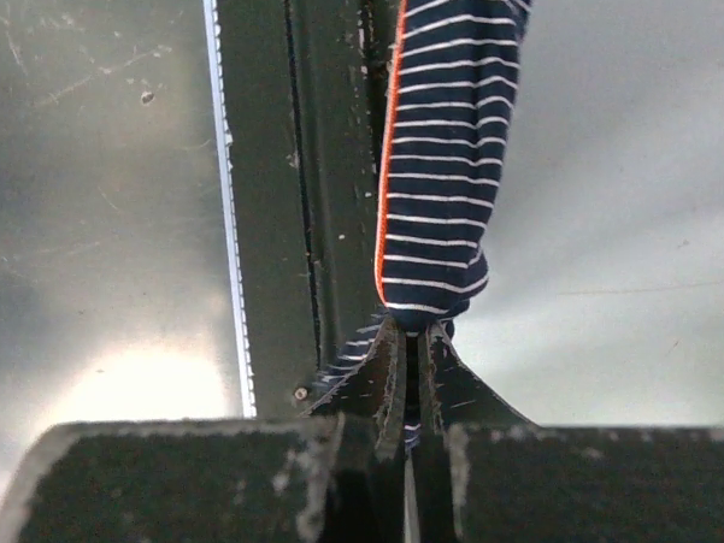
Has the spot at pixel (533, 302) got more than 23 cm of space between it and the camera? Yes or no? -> Yes.
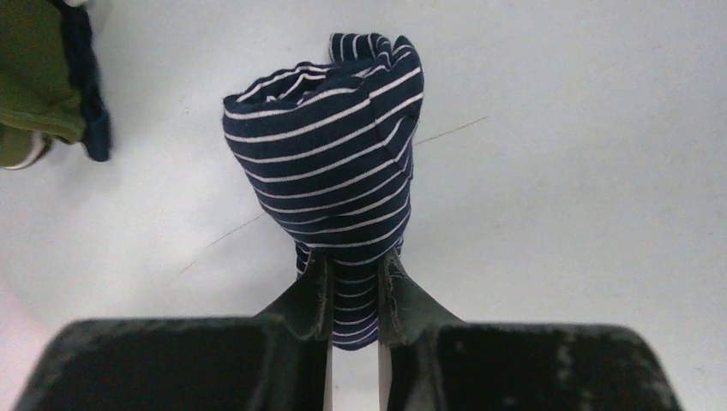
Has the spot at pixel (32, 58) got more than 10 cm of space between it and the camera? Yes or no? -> Yes.
